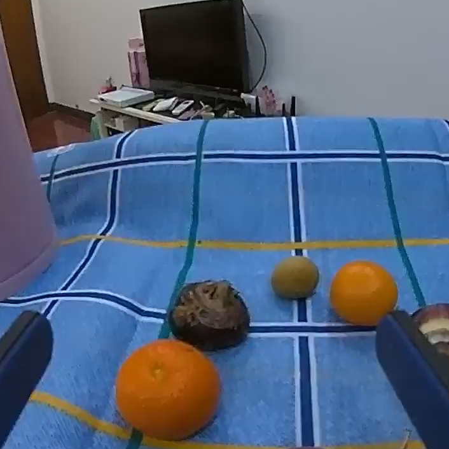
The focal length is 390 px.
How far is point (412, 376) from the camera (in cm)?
7.8
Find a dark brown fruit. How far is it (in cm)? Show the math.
Pixel: (208, 318)
Opposite edges: (168, 317), (248, 314)
Apparent size = √((248 − 168)² + (317 − 314)²) = 80 px
Actual size ≈ 4.4 cm
Distance = focal length × actual size / apparent size = 390 × 4.4 / 80 = 21.5 cm
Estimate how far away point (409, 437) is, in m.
0.140
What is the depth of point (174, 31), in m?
1.884
